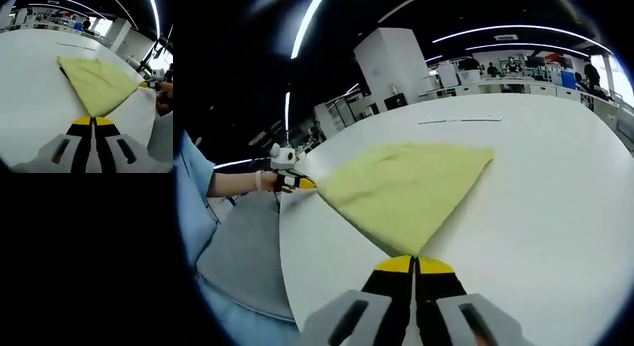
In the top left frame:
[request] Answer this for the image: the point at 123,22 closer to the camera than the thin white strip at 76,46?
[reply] Nope.
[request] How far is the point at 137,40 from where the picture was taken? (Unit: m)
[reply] 3.36m.
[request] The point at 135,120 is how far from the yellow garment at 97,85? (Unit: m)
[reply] 0.15m.
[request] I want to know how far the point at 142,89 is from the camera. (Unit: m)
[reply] 0.36m.
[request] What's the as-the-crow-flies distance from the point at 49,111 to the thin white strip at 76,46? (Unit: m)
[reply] 0.42m.
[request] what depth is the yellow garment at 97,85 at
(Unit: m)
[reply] 0.20m.
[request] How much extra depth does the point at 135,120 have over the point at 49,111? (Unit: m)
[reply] 0.05m.
